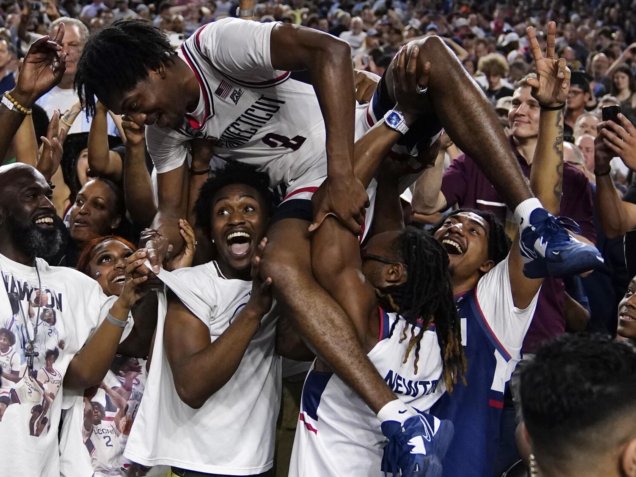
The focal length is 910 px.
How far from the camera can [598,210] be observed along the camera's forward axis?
409 centimetres

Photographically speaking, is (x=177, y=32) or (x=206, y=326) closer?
(x=206, y=326)

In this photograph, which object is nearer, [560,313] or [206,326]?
[206,326]

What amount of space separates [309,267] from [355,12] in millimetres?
13088

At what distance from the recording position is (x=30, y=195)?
3110 mm

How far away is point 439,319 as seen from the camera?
297 cm

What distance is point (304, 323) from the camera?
111 inches

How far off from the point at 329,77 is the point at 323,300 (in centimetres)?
69

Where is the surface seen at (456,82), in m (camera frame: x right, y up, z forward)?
(0.43, 0.49, 2.87)

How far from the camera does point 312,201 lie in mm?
2986

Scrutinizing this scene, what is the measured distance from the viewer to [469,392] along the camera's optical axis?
117 inches

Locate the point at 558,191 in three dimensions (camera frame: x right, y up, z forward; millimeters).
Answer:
(766, 149, 2920)

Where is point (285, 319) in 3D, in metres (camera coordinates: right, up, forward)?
(-0.11, -0.28, 3.10)

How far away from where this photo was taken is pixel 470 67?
10.6 metres

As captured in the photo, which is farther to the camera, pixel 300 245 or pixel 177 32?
pixel 177 32

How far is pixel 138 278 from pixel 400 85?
106 centimetres

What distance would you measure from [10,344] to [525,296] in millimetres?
1635

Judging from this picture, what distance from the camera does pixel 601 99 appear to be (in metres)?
8.14

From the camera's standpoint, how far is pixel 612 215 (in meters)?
4.05

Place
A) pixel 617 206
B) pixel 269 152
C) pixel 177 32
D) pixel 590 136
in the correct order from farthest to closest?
pixel 177 32, pixel 590 136, pixel 617 206, pixel 269 152

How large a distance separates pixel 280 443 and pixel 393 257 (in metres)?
0.89

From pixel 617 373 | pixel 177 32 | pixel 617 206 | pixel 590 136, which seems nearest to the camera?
pixel 617 373

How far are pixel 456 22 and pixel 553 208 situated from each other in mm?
12789
